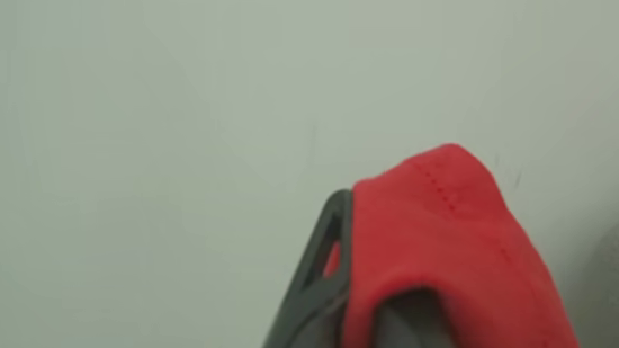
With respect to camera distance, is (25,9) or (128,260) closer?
(25,9)

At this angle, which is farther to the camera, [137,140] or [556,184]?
[556,184]

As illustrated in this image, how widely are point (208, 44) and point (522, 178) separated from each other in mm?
421

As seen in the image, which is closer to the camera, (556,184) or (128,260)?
(128,260)

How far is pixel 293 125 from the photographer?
0.569m

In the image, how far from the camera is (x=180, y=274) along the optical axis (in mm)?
569

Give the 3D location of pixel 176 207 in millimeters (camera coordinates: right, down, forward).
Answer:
(-132, 33, 551)

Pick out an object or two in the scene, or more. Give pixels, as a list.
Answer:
- red fabric (461, 234)

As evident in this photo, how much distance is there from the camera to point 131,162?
527mm

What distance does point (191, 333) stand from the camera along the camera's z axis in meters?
0.589

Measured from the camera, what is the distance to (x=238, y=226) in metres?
0.576

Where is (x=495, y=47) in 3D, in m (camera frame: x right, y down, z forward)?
(0.217, -0.148, 0.620)

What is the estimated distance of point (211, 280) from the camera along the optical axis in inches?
22.88

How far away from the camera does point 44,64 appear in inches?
19.06

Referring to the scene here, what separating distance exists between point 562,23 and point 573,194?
231mm

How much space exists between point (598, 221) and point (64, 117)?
2.252 feet

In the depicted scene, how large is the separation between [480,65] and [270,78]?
24.9 centimetres

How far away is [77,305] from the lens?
1.780 ft
